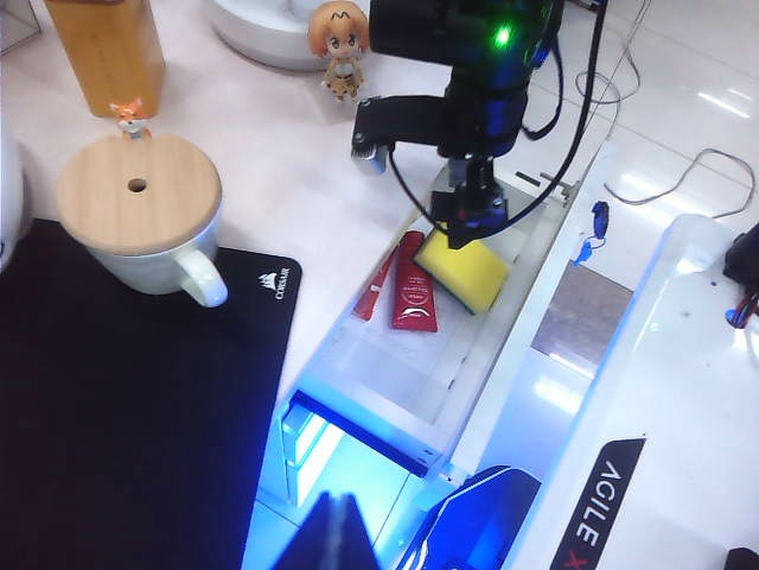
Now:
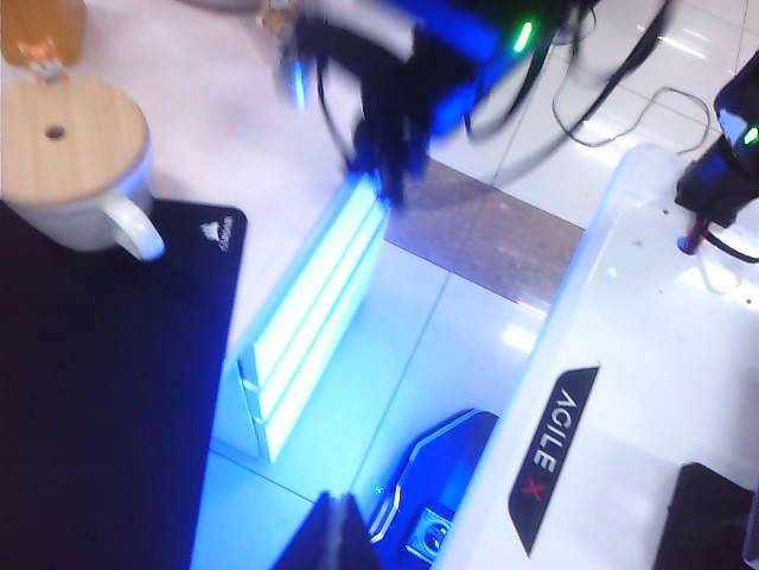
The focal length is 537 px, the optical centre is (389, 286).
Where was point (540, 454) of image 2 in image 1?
[582, 527]
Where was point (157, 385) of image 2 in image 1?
[209, 429]
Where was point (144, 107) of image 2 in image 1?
[213, 161]
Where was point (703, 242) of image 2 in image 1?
[752, 316]
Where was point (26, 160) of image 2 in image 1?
[110, 211]
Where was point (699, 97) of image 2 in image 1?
[743, 160]
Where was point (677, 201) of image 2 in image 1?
[726, 273]
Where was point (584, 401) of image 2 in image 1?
[629, 474]
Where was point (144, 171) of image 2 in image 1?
[214, 224]
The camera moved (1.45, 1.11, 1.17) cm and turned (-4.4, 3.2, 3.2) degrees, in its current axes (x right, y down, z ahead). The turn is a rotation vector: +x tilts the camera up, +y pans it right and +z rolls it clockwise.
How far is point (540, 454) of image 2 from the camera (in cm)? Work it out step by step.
Match in image 1: (582, 527)
Lens distortion: small
Corrected for the turn = (582, 527) rotated by (4.4, -3.2, -3.2) degrees = (555, 465)
Parallax in x = 555 - 540 = 15 px
Pixels from centre = 555 - 389 = 166 px
Depth = (focal length * move right - pixels from centre * move ahead) / parallax = (537 * 1.45 - 166 * 1.17) / 15 = (778.65 - 194.22) / 15 = 584.43 / 15 = 39.0 cm
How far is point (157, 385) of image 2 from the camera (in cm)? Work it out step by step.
Match in image 1: (209, 429)
Lens distortion: small
Corrected for the turn = (209, 429) rotated by (4.4, -3.2, -3.2) degrees = (186, 399)
Parallax in x = 186 - 157 = 29 px
Pixels from centre = 186 - 389 = -203 px
Depth = (focal length * move right - pixels from centre * move ahead) / parallax = (537 * 1.45 - (-203) * 1.17) / 29 = (778.65 - (-237.51)) / 29 = 1016.16 / 29 = 35.0 cm
